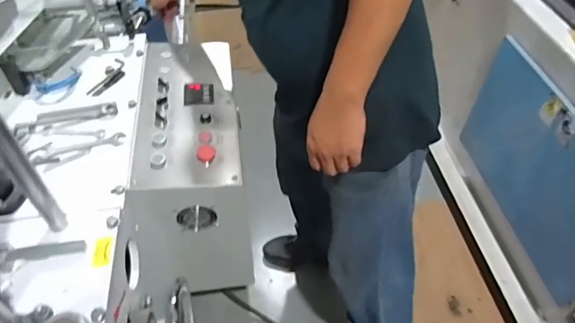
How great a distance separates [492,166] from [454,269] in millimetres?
342

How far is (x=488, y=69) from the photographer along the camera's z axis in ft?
4.590

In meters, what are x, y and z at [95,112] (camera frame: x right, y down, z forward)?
(-0.442, -0.112, 1.007)

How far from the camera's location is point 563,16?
1.134 metres

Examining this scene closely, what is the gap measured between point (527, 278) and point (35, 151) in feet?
4.564

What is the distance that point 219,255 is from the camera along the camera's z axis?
4.773 ft

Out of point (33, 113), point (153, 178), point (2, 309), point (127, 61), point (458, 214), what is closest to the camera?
point (2, 309)

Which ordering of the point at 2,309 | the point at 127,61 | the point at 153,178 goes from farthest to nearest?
the point at 127,61 → the point at 153,178 → the point at 2,309

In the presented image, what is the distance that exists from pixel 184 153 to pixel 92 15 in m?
0.491

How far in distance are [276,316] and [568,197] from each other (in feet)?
2.910

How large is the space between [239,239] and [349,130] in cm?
94.1

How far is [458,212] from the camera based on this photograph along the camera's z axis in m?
1.591

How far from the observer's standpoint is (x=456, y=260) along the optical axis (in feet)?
4.721

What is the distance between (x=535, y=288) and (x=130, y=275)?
1.153 meters

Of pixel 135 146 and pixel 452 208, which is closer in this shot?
pixel 135 146

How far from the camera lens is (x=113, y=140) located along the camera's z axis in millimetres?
950

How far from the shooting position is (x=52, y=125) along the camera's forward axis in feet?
3.221

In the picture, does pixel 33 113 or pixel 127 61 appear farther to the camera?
pixel 127 61

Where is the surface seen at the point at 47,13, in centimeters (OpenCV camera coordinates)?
(-62.6, -38.5, 112.1)

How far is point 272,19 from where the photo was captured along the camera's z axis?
70.1 cm

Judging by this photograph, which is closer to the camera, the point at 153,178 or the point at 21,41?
the point at 153,178

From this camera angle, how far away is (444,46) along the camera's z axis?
62.10 inches

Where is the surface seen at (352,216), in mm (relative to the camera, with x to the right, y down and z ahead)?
(119, 100, 850)
